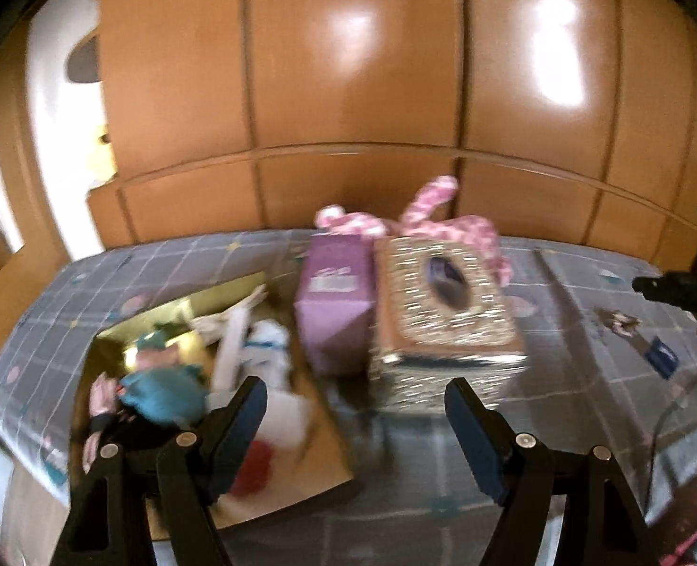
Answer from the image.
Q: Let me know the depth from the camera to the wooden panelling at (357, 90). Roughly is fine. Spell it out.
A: forty-two centimetres
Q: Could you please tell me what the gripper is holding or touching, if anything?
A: The gripper does not appear to be holding anything, as its jaws are open and apart.
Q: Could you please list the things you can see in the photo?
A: There is an open cardboard box of soft toys and other items, a purple box, a shiny patterned box with an oval opening, a pink spotted item, a checked bedsheet and wooden panelling.
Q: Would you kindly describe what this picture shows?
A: The picture shows a robot gripper's view of a bed with a grey-blue checked sheet, where a box of assorted items sits beside a purple box and a shiny ornate one, in front of glossy wooden panels.
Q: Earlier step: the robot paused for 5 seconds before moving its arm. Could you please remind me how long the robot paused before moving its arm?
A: 5 seconds
